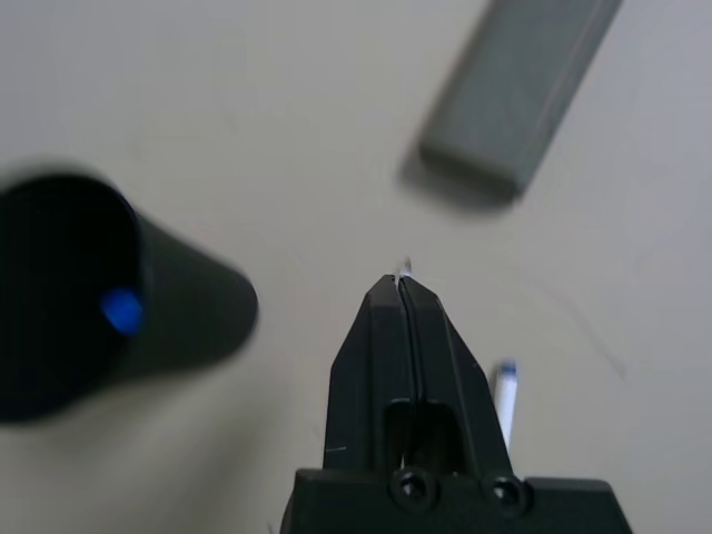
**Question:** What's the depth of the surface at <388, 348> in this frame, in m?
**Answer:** About 0.087 m from the camera.

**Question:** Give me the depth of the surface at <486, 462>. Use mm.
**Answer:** The camera is 67 mm from the surface at <486, 462>.

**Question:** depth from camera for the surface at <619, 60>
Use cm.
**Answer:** Close to 23.2 cm.

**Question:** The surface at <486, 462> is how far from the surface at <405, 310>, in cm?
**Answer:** Estimated: 3.9 cm.

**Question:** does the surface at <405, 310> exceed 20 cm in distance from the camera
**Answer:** no

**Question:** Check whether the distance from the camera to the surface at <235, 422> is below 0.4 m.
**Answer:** yes

